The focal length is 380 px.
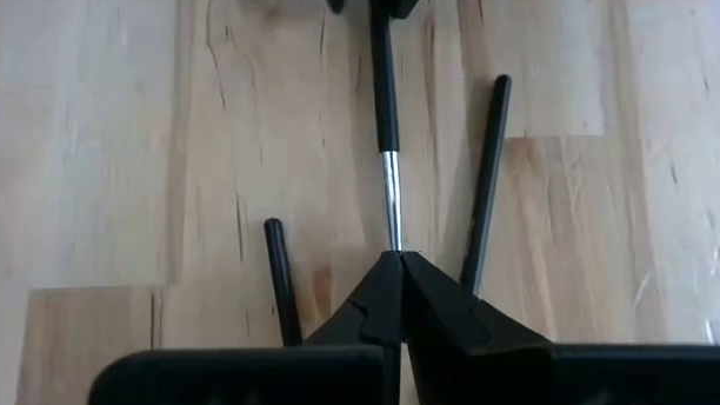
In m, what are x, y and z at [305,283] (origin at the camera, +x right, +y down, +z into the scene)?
(-0.016, 0.024, 0.112)

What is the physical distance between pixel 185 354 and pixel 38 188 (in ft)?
0.390

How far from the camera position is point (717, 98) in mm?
120

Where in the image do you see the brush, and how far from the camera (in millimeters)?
(386, 128), 118 millimeters

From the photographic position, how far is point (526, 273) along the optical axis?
0.112 m

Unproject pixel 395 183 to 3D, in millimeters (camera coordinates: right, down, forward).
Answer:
(11, -6, 116)

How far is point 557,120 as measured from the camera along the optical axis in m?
0.120

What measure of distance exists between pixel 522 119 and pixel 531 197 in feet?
0.083

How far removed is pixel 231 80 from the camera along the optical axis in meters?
0.123

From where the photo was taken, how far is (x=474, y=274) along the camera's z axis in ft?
0.361

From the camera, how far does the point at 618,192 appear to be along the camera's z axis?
11.6cm

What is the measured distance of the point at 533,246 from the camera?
0.371ft

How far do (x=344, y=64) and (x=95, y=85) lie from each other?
8.0cm

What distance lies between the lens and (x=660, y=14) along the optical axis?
12.6 cm

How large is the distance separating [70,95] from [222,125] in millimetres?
51
